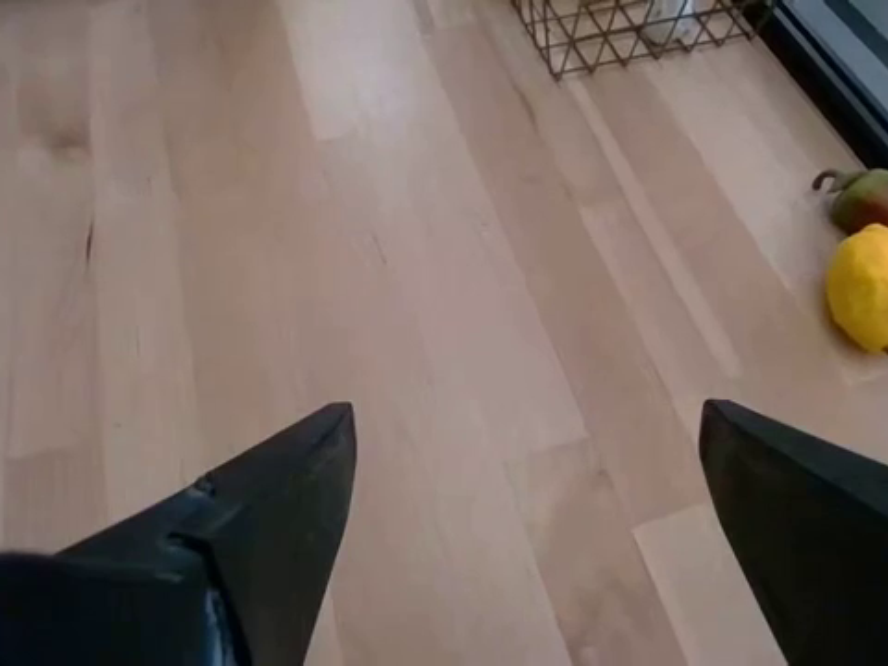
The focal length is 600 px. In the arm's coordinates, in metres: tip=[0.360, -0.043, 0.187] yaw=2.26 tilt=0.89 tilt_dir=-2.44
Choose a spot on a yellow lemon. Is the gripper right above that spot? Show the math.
Yellow lemon: at (887, 289)
Going straight down, the gripper lands at: (494, 582)
Error right in the picture ≈ 0.195 m
Error up in the picture ≈ 0.128 m
Picture right, in the arm's axes = (cos(yaw), sin(yaw)) = (cos(2.26), sin(2.26)) = (-0.636, 0.772)
Picture up, in the arm's axes = (-sin(yaw), cos(yaw)) = (-0.772, -0.636)
Move = error right * picture right + error up * picture up = 0.195 * (-0.636, 0.772) + 0.128 * (-0.772, -0.636) = (-0.223, 0.069) m
New position = tip + move = (0.360, -0.043) + (-0.223, 0.069) = (0.137, 0.026) m
Distance to move = sqrt((-0.223)^2 + 0.069^2) = 0.233 m
Lined up (within 0.02 m)? 0.233 >= 0.02, so no
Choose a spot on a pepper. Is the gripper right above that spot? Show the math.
Pepper: at (870, 202)
Going straight down, the gripper lands at: (494, 582)
Error right in the picture ≈ 0.216 m
Error up in the picture ≈ 0.196 m
Picture right, in the arm's axes = (cos(yaw), sin(yaw)) = (cos(2.26), sin(2.26)) = (-0.636, 0.772)
Picture up, in the arm's axes = (-sin(yaw), cos(yaw)) = (-0.772, -0.636)
Move = error right * picture right + error up * picture up = 0.216 * (-0.636, 0.772) + 0.196 * (-0.772, -0.636) = (-0.289, 0.042) m
New position = tip + move = (0.360, -0.043) + (-0.289, 0.042) = (0.071, -0.001) m
Distance to move = sqrt((-0.289)^2 + 0.042^2) = 0.292 m
Lined up (within 0.02 m)? 0.292 >= 0.02, so no
